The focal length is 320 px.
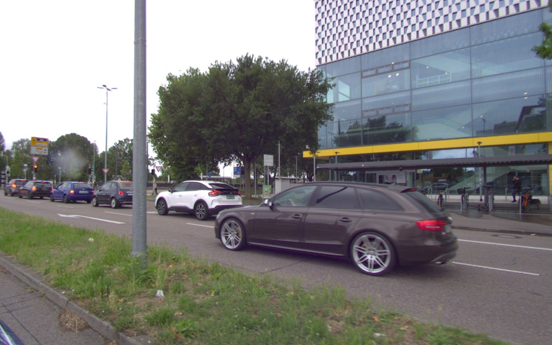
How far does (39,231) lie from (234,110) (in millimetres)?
14991

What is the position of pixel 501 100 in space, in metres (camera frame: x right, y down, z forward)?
(19.42, -6.01, 28.92)

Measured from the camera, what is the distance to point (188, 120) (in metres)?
22.5

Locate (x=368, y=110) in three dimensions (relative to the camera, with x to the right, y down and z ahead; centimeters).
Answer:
(1000, -650, 3571)

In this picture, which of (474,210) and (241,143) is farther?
(241,143)

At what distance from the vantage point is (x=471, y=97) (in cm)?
3031

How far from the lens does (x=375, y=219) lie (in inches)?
192

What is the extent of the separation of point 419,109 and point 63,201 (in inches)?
1246

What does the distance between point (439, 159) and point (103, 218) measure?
52.4 feet

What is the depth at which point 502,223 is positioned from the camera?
4176 millimetres

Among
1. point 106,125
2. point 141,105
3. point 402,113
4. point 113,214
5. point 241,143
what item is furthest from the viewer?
point 106,125

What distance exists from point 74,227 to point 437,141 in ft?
103

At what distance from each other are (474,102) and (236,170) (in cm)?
4123

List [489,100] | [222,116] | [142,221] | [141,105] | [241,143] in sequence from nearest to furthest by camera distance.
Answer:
[141,105]
[142,221]
[222,116]
[241,143]
[489,100]

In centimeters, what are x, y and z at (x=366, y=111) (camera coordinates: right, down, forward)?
(979, -650, 3580)

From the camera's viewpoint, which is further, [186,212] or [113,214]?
[113,214]

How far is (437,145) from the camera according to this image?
3168 centimetres

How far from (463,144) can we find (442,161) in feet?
52.7

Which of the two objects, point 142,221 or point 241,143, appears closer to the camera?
point 142,221

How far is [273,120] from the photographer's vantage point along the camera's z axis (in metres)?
22.1

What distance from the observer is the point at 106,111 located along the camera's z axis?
43.7m

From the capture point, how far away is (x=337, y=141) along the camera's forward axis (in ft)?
171

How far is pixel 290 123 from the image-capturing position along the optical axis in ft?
68.8
